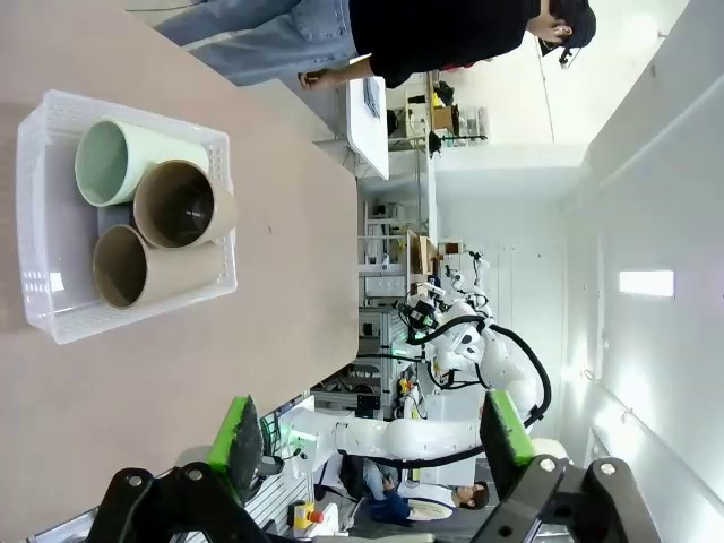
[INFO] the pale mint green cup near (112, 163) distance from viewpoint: 14.7 inches
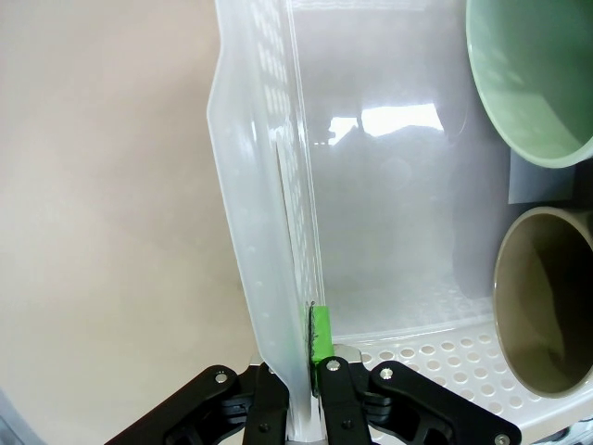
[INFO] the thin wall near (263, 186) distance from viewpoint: 3.2 inches
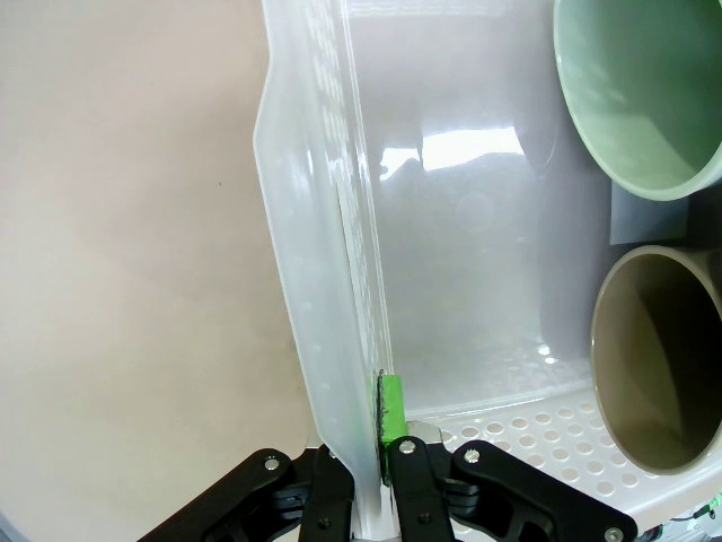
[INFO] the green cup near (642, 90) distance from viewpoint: 5.6 inches
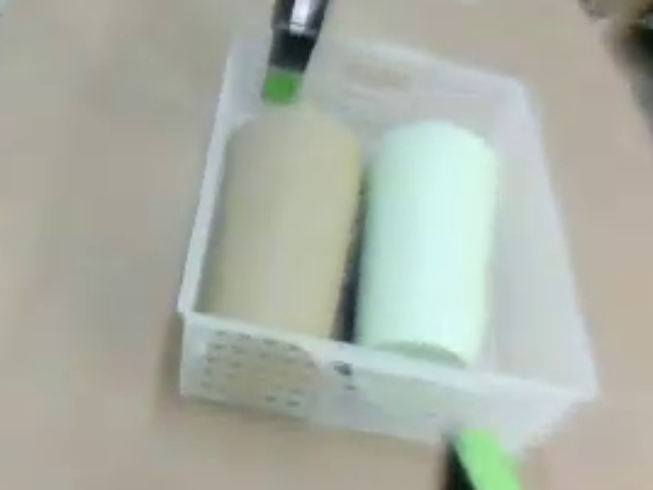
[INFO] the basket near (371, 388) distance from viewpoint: 17.1 inches
